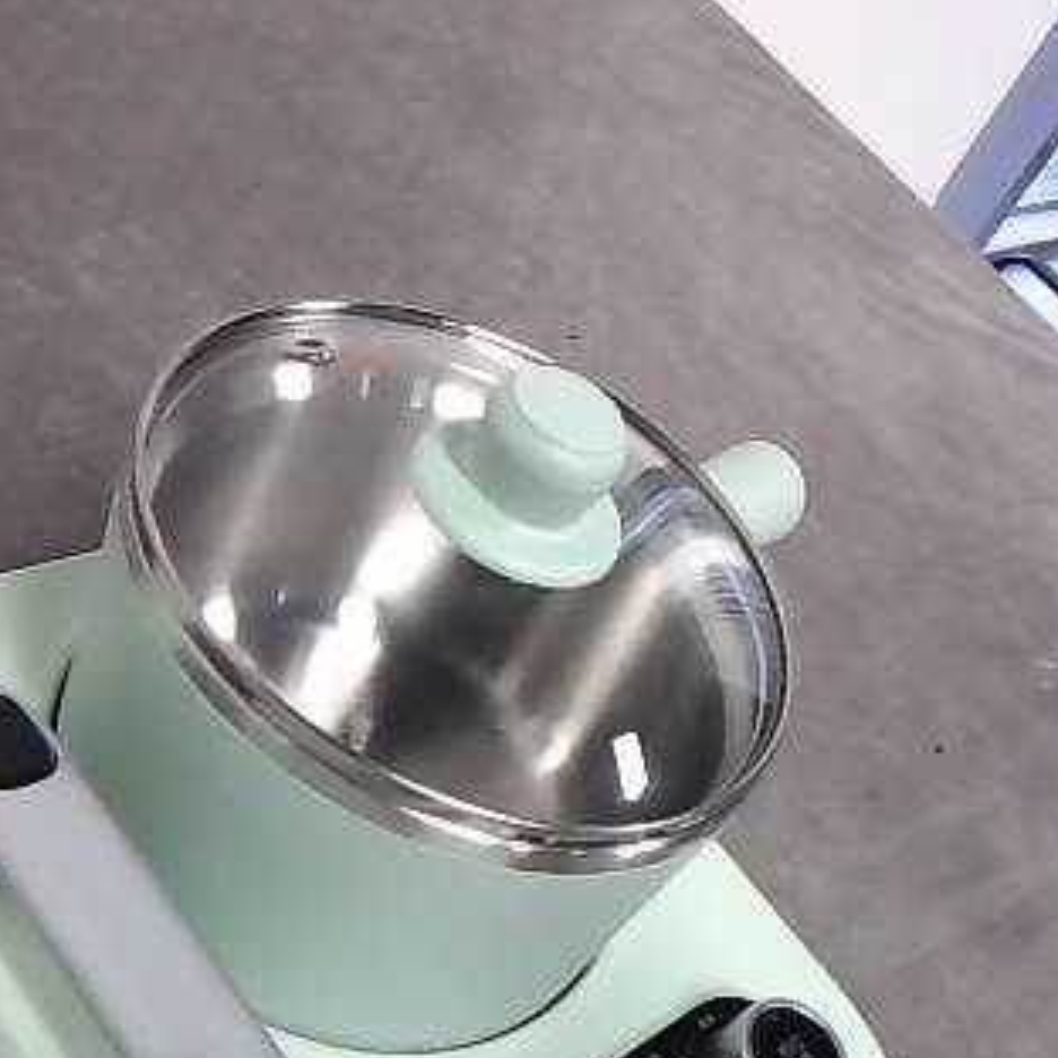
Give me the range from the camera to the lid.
32.0 cm.
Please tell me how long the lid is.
15.2 cm.
